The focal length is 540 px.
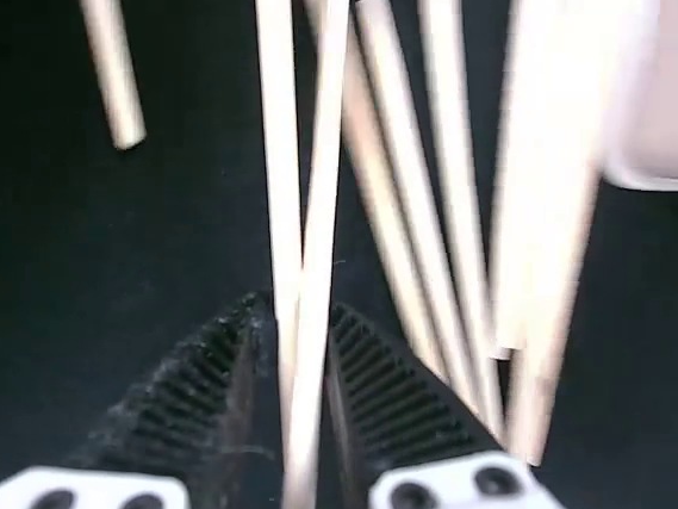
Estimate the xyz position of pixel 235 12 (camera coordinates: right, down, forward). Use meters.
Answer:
(-0.029, -0.068, 0.150)

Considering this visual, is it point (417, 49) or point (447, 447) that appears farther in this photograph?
point (417, 49)

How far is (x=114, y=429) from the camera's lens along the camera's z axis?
0.290ft

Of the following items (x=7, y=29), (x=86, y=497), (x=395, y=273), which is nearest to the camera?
(x=86, y=497)

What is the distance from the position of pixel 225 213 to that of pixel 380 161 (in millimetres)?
50

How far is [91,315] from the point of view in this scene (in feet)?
0.511

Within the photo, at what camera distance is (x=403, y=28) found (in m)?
0.161

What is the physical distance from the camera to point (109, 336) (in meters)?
0.158

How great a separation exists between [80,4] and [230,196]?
64 millimetres

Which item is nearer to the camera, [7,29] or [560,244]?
[7,29]

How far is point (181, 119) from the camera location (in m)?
0.152

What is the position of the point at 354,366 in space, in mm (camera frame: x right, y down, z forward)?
(3, 22, 109)

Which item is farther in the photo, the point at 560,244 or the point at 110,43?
the point at 560,244

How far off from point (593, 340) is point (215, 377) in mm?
146

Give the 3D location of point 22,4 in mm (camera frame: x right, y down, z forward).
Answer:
(-83, -66, 138)

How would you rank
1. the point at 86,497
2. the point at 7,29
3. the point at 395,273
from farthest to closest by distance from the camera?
the point at 395,273, the point at 7,29, the point at 86,497

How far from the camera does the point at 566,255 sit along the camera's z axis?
0.185m

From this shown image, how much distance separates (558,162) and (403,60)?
0.203 ft

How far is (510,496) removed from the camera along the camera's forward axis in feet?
0.251

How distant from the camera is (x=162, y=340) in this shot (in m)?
0.162

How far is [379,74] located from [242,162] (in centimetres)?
4.9

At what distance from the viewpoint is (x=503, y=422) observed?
0.194 metres

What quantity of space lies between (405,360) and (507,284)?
8.7cm
